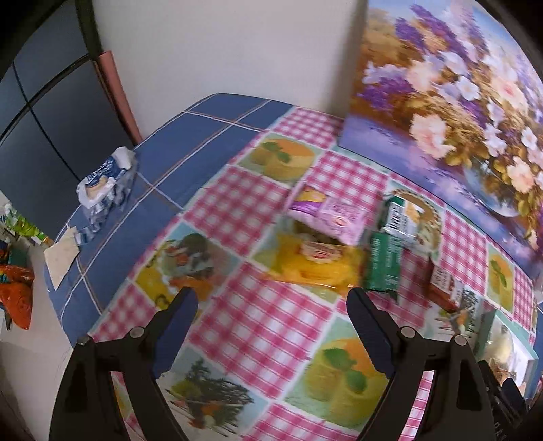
1. Compare the depth of the point at column 266, row 349 and the point at column 419, row 152. Which is farther?
The farther one is the point at column 419, row 152.
2. Compare the point at column 189, row 97 with the point at column 342, row 275: which one is closer to the camera?
Going with the point at column 342, row 275.
3. Need depth of the point at column 214, row 344 from the camera. Give it in metres.
Depth: 0.210 m.
